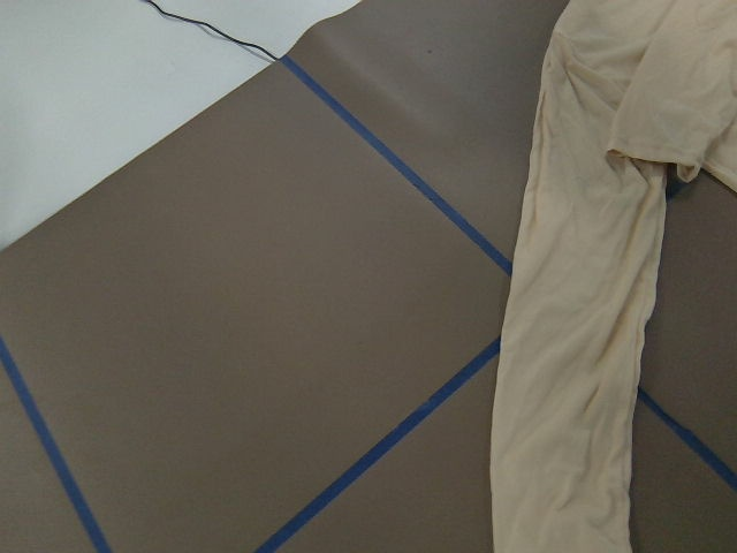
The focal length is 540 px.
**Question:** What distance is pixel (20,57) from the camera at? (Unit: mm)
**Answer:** 799 mm

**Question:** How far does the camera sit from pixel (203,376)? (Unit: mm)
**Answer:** 475 mm

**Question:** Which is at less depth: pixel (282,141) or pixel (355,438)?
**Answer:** Pixel (355,438)

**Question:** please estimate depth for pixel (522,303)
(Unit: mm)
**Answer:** 466 mm

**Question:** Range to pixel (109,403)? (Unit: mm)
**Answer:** 473 mm

